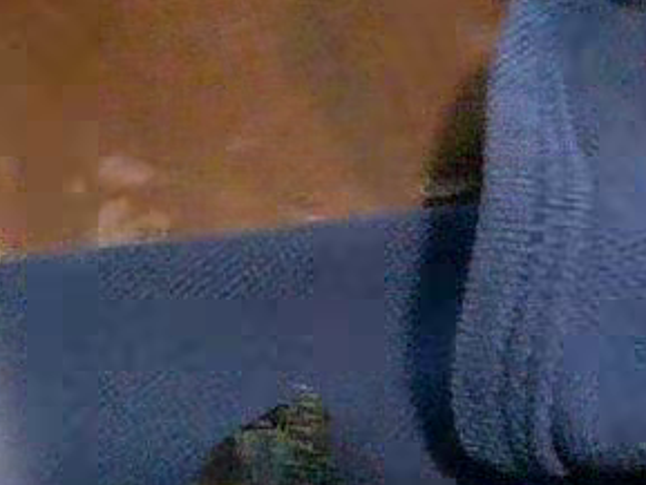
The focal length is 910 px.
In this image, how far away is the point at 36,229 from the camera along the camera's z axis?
0.484ft

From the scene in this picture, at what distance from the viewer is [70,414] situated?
4.61 inches

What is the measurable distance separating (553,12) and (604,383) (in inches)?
1.98

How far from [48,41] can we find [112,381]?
2.75 inches

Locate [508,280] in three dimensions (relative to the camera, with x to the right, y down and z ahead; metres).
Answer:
(0.021, 0.004, 0.100)

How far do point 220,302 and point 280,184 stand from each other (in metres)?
0.03

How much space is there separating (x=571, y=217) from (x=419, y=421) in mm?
31

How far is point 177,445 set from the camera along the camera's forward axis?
0.11 metres

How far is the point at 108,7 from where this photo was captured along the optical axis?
16.3 cm

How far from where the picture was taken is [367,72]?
0.16m

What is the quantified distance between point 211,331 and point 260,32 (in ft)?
0.20

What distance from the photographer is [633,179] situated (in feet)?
0.36

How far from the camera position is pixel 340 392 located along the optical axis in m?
0.11

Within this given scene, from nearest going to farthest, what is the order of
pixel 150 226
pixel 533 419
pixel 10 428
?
pixel 533 419, pixel 10 428, pixel 150 226

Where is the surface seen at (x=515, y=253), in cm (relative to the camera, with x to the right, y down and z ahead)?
(2.2, 0.1, 10.1)

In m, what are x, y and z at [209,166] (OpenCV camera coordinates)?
(-0.018, -0.012, 0.151)

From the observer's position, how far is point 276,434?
0.09m

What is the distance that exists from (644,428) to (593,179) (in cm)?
3.2

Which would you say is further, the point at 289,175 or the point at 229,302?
the point at 289,175

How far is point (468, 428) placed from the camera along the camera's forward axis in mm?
98

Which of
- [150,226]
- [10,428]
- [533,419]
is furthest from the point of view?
[150,226]

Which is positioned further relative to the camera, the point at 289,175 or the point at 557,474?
the point at 289,175
